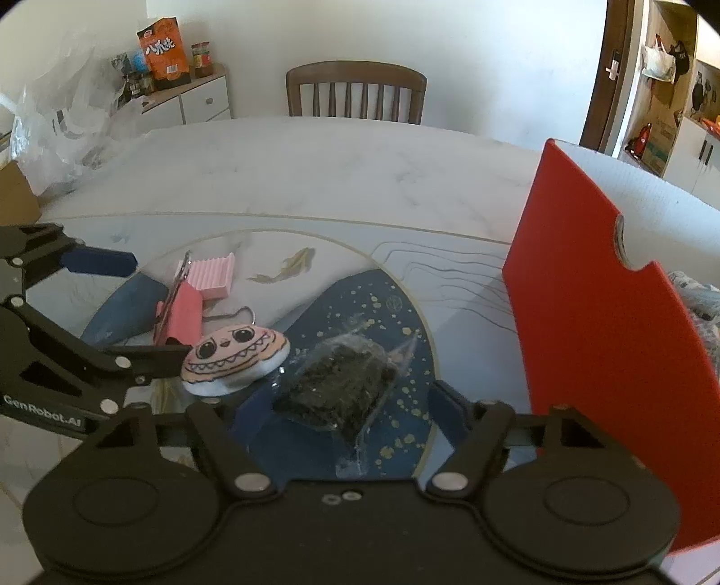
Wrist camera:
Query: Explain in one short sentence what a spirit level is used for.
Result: A spirit level is used to check whether a surface is perfectly horizontal or vertical.
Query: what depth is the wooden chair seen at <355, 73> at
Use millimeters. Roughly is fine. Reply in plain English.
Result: From the viewpoint of this photo, the wooden chair seen at <355, 73> is 885 mm away.
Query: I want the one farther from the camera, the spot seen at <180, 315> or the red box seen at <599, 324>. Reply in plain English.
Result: Of the spot seen at <180, 315> and the red box seen at <599, 324>, the more distant from the viewpoint is the spot seen at <180, 315>.
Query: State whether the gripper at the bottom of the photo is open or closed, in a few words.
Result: It is open.
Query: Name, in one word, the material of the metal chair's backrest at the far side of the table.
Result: Wood
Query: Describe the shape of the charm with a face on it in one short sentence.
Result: The charm is a rounded, flattened oval.
